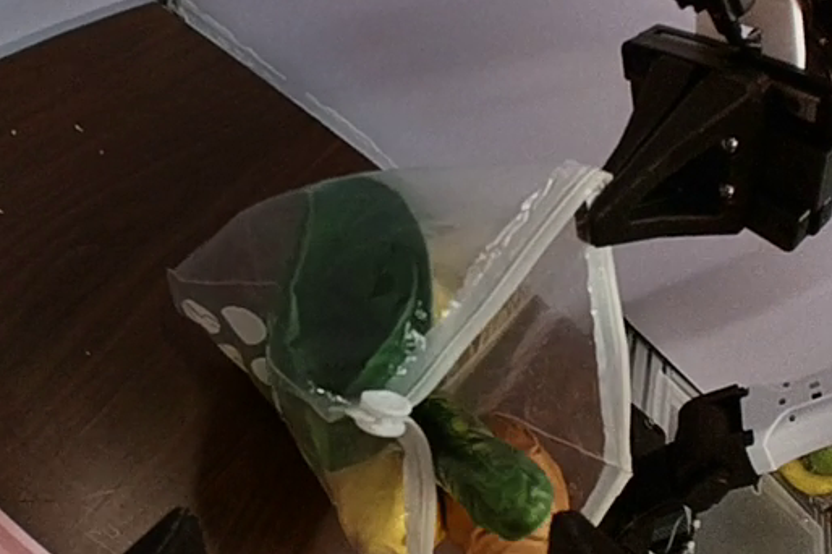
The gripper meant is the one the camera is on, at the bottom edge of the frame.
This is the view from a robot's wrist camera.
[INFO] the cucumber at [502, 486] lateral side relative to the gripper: Right.
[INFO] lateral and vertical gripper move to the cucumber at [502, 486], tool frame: 0.041 m right, 0.045 m down.
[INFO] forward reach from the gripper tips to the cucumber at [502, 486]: 0.054 m.
